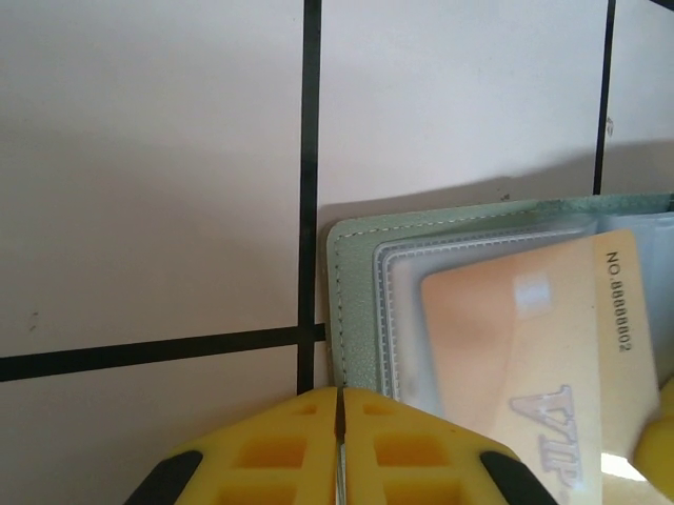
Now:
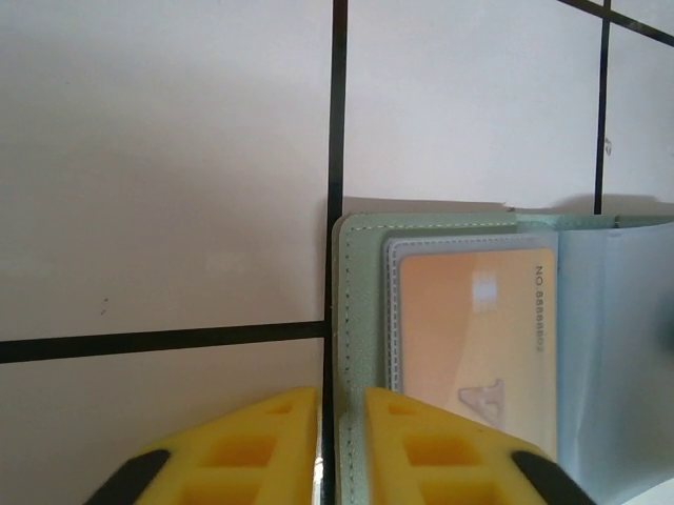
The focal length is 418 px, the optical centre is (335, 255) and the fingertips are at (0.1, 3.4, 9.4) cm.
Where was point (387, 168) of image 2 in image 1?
[368, 154]
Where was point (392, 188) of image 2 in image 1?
[375, 177]
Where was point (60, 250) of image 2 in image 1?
out of view
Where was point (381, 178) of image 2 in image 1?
[363, 165]
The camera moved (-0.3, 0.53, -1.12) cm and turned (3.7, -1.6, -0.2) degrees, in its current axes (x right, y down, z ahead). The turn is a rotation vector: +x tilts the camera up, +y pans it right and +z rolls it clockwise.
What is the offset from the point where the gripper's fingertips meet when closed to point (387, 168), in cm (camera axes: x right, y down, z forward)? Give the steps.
In image 1: (368, 154)
Lens distortion: small
Corrected for the turn = (368, 154) rotated by (-3.7, 1.6, 0.2) degrees = (380, 182)
Disparity in y = 182 - 168 = 14 px
Pixels from centre = 182 - 255 = -73 px
Depth = (focal length · move down - pixels from centre · move ahead) / disparity = (418 · 0.53 - (-73) · (-1.12)) / 14 = (221.54 - 81.76) / 14 = 139.78 / 14 = 10.0 cm
Right of the camera = (x - centre x) · depth / focal length = (387 - 335) · 10.0 / 418 = 1.2 cm
Down from the camera = (y - centre y) · depth / focal length = (168 - 255) · 10.0 / 418 = -2.1 cm
From the fingertips = (right, down, depth) - fingertips = (1.2, -2.1, 10.0) - (0.1, 3.4, 9.4) = (1.1, -5.5, 0.6) cm
Would the fingertips close on that exact spot? no
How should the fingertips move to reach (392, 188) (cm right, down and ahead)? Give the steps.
In image 1: (375, 177)
Lens distortion: small
Corrected for the turn = (375, 177) rotated by (-3.7, 1.6, 0.2) degrees = (387, 205)
Disparity in y = 205 - 188 = 17 px
Pixels from centre = 205 - 255 = -50 px
Depth = (focal length · move down - pixels from centre · move ahead) / disparity = (418 · 0.53 - (-50) · (-1.12)) / 17 = (221.54 - 56) / 17 = 165.54 / 17 = 9.7 cm
Right of the camera = (x - centre x) · depth / focal length = (392 - 335) · 9.7 / 418 = 1.3 cm
Down from the camera = (y - centre y) · depth / focal length = (188 - 255) · 9.7 / 418 = -1.6 cm
From the fingertips = (right, down, depth) - fingertips = (1.3, -1.6, 9.7) - (0.1, 3.4, 9.4) = (1.2, -5.0, 0.3) cm
Would the fingertips close on that exact spot? no
